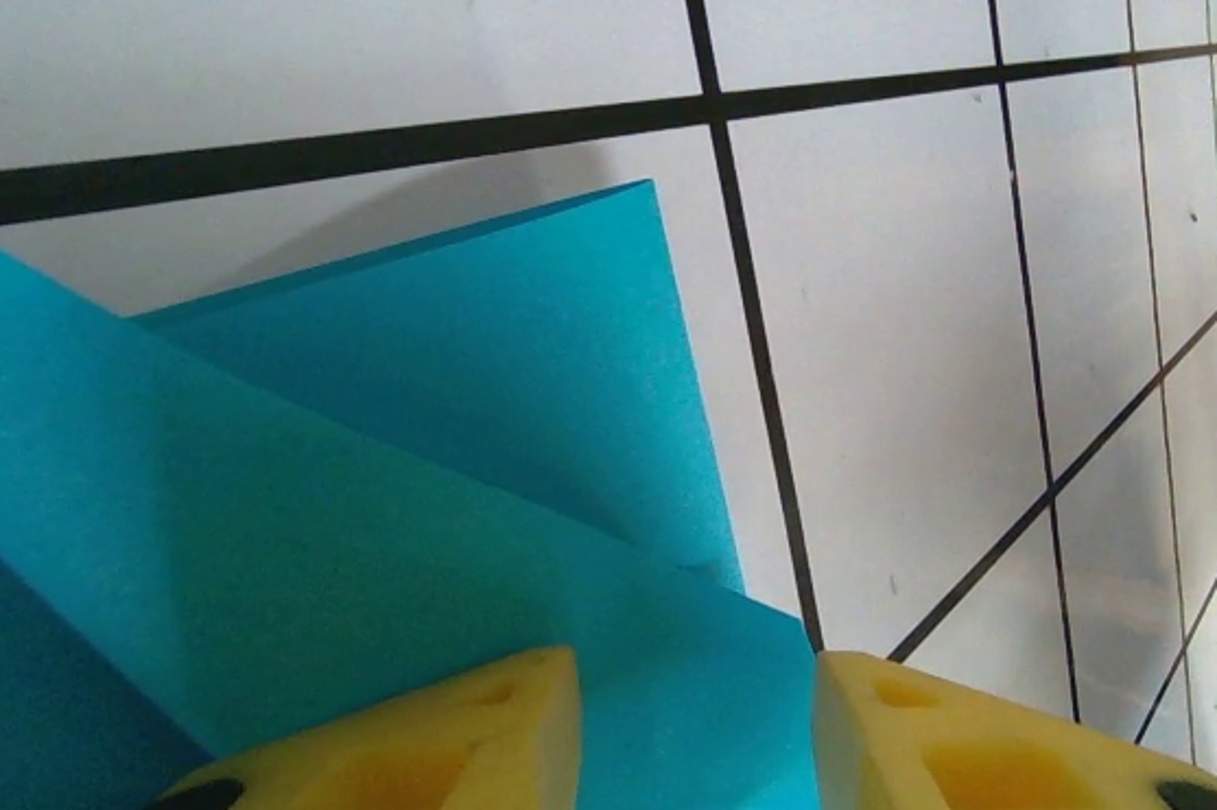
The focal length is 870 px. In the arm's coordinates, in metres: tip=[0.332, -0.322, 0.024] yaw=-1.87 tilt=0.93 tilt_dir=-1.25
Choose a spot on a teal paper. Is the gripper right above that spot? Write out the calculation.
Teal paper: pixel (514, 350)
Where the gripper would land: (667, 685)
Offset right in the image ≈ -0.016 m
Offset up in the image ≈ 0.037 m
Image right, in the arm's axes = (cos(yaw), sin(yaw)) = (cos(-1.87), sin(-1.87)) = (-0.295, -0.956)
Image up, in the arm's axes = (-sin(yaw), cos(yaw)) = (0.956, -0.295)
Move = offset right · image right + offset up · image up = -0.016 · (-0.295, -0.956) + 0.037 · (0.956, -0.295) = (0.040, 0.004) m
Goal = tip + move = (0.332, -0.322) + (0.040, 0.004) = (0.372, -0.318) m
Distance to move = √(0.040² + 0.004²) = 0.040 m
Lined up (within 0.02 m)? 0.040 ≥ 0.02, so no
